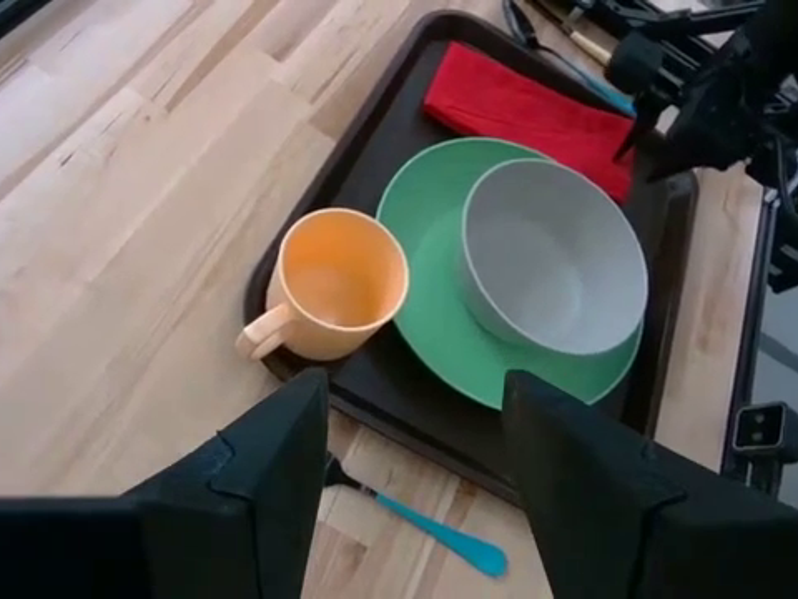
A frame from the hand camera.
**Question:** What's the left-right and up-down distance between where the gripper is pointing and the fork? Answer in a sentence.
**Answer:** To aim the arm at the fork, jog it 6.7 centimetres to the right and 25.2 centimetres down.

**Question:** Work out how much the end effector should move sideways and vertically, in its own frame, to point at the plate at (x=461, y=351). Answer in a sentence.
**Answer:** The in-plane displacement from the gripper axis to the plate at (x=461, y=351) amounts to 6.1 centimetres to the right and 13.5 centimetres down.

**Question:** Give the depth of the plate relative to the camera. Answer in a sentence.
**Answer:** The plate appears at a camera distance of 45.0 centimetres.

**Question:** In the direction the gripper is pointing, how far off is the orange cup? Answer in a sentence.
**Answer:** Along the gripper's pointing direction, the orange cup lies ahead of the fingertips by 30.8 centimetres.

